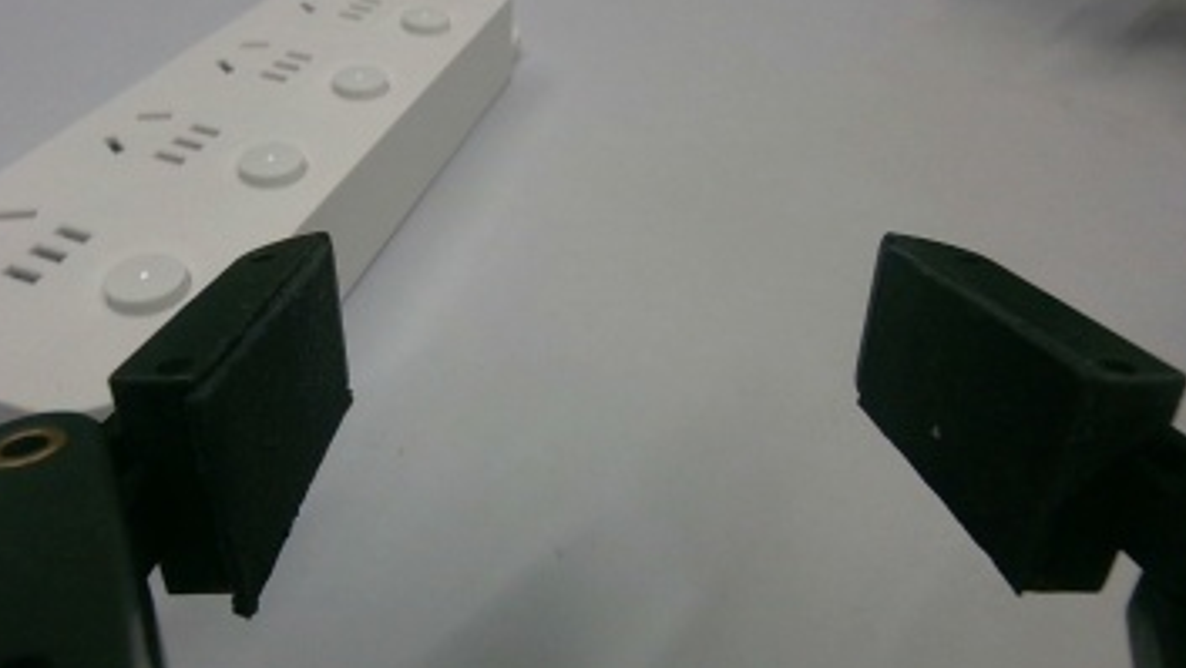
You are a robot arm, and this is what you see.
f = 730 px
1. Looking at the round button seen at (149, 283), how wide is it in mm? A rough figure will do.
14mm
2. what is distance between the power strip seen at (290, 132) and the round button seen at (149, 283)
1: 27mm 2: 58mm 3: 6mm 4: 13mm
2
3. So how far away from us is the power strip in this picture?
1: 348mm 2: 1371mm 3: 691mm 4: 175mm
4
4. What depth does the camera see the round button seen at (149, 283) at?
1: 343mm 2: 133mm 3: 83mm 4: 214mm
2
